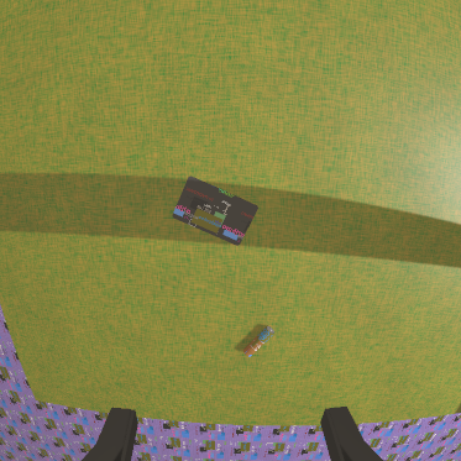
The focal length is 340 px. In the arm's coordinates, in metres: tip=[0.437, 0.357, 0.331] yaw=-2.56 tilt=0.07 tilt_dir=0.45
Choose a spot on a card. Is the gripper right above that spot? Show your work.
Card: at (214, 210)
Where the gripper would land: (235, 212)
Gap right in the image: about -0.024 m
Gap up in the image: about 0.000 m
Image right, in the arm's axes = (cos(yaw), sin(yaw)) = (cos(-2.56), sin(-2.56)) = (-0.836, -0.549)
Image up, in the arm's axes = (-sin(yaw), cos(yaw)) = (0.549, -0.836)
Move = gap right * image right + gap up * image up = -0.024 * (-0.836, -0.549) + 0.000 * (0.549, -0.836) = (0.020, 0.013) m
Goal = tip + move = (0.437, 0.357) + (0.020, 0.013) = (0.457, 0.370) m
Distance to move = sqrt(0.020^2 + 0.013^2) = 0.024 m
Lined up (within 0.02 m)? 0.024 >= 0.02, so no
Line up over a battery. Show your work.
Battery: at (258, 341)
Where the gripper would land: (235, 212)
Gap right in the image: about 0.040 m
Gap up in the image: about -0.171 m
Image right, in the arm's axes = (cos(yaw), sin(yaw)) = (cos(-2.56), sin(-2.56)) = (-0.836, -0.549)
Image up, in the arm's axes = (-sin(yaw), cos(yaw)) = (0.549, -0.836)
Move = gap right * image right + gap up * image up = 0.040 * (-0.836, -0.549) + (-0.171) * (0.549, -0.836) = (-0.127, 0.121) m
Goal = tip + move = (0.437, 0.357) + (-0.127, 0.121) = (0.310, 0.478) m
Distance to move = sqrt((-0.127)^2 + 0.121^2) = 0.175 m
Lined up before the move (within 0.02 m)? 0.175 >= 0.02, so no
